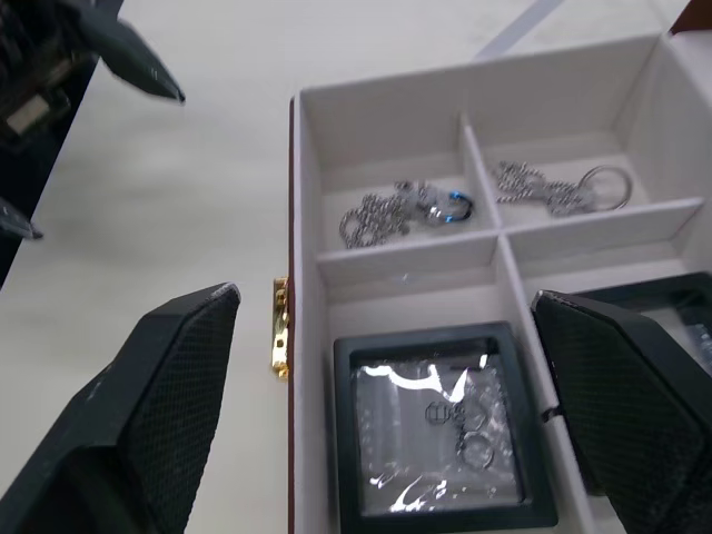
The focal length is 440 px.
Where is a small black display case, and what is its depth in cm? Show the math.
Position in the image: (438, 427)
Edges: (337, 435), (540, 423)
Apparent size = sqrt((540 - 337)^2 + (435 - 423)^2) = 203 px
Real size: about 7.0 cm
Depth = focal length * real size / apparent size = 440 * 7.0 / 203 = 15.2 cm
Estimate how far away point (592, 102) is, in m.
0.205
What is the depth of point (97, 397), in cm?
6.0
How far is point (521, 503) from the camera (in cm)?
14.0
